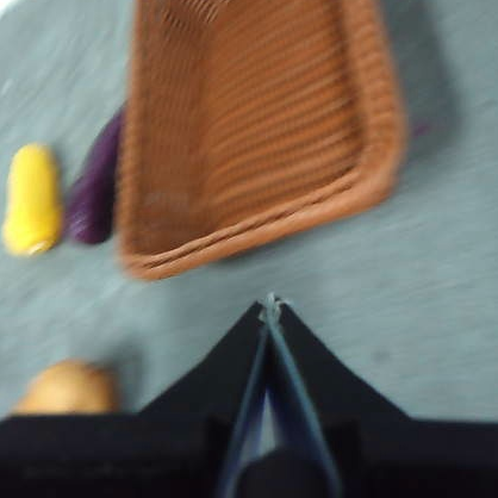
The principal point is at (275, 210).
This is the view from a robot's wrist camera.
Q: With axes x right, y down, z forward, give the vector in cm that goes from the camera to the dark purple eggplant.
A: (-14.8, -1.4, 43.5)
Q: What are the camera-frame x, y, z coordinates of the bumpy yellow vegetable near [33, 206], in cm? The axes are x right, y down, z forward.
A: (-21.8, -0.3, 48.8)
